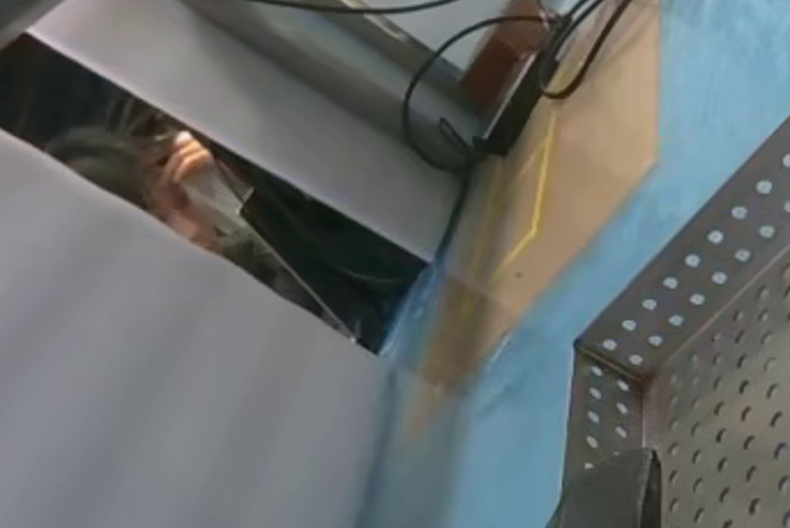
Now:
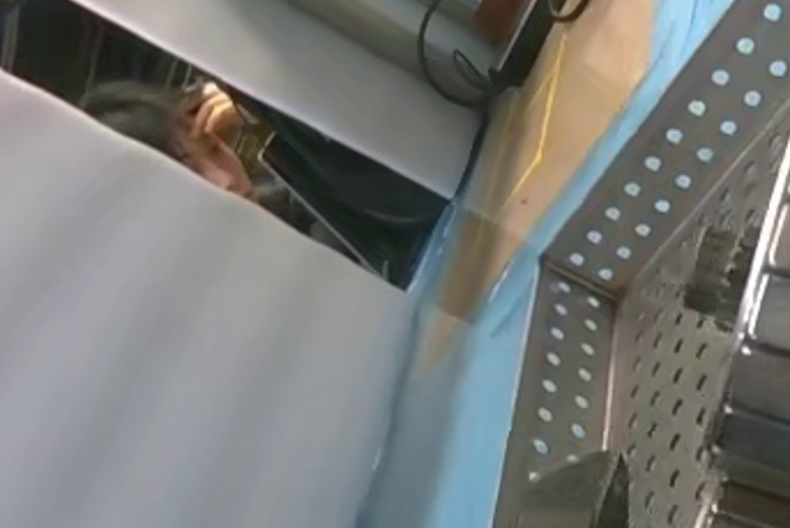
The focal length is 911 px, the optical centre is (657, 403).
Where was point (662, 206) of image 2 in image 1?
[696, 299]
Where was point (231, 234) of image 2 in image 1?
[215, 292]
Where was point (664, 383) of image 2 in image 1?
[707, 470]
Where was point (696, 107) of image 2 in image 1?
[740, 209]
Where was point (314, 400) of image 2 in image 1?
[294, 462]
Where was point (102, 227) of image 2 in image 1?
[87, 282]
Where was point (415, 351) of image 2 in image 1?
[396, 415]
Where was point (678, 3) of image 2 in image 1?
[687, 97]
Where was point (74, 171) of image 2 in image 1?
[61, 225]
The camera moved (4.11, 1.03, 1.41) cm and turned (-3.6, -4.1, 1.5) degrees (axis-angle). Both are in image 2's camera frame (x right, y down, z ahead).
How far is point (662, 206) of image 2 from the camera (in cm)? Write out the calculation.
Same point in image 1: (696, 299)
Lens distortion: small
Without the rotation = (696, 299) rotated by (3.6, 4.1, -1.5) degrees = (759, 238)
Parallax in x = 759 − 662 = 97 px
Pixels from centre = 759 − 657 = 102 px
Depth = (focal length × move right − pixels from centre × move ahead) / parallax = (911 × 4.11 − 102 × 1.41) / 97 = (3744.21 − 143.82) / 97 = 3600.39 / 97 = 37.1 cm
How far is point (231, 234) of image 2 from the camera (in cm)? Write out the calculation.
Same point in image 1: (215, 292)
Lens distortion: small
Without the rotation = (215, 292) rotated by (3.6, 4.1, -1.5) degrees = (286, 248)
Parallax in x = 286 − 231 = 55 px
Pixels from centre = 286 − 657 = -371 px
Depth = (focal length × move right − pixels from centre × move ahead) / parallax = (911 × 4.11 − (-371) × 1.41) / 55 = (3744.21 − (-523.11)) / 55 = 4267.32 / 55 = 77.6 cm
